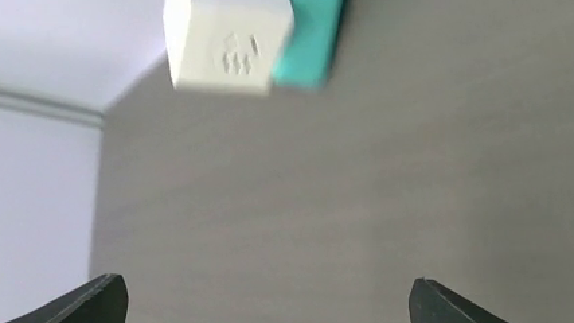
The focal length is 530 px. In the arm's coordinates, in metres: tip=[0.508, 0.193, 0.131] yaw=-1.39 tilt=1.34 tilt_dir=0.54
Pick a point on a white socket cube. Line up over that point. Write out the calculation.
White socket cube: pixel (229, 15)
Going straight down, the gripper lands at: (498, 317)
Gap right in the image ~ -0.085 m
Gap up in the image ~ 0.160 m
Image right, in the arm's axes = (cos(yaw), sin(yaw)) = (cos(-1.39), sin(-1.39)) = (0.180, -0.984)
Image up, in the arm's axes = (-sin(yaw), cos(yaw)) = (0.984, 0.180)
Move = gap right * image right + gap up * image up = -0.085 * (0.180, -0.984) + 0.160 * (0.984, 0.180) = (0.142, 0.112) m
Goal = tip + move = (0.508, 0.193) + (0.142, 0.112) = (0.650, 0.305) m
Distance to move = sqrt(0.142**2 + 0.112**2) = 0.181 m
Lined up to begin with (within 0.02 m)? 0.181 >= 0.02, so no
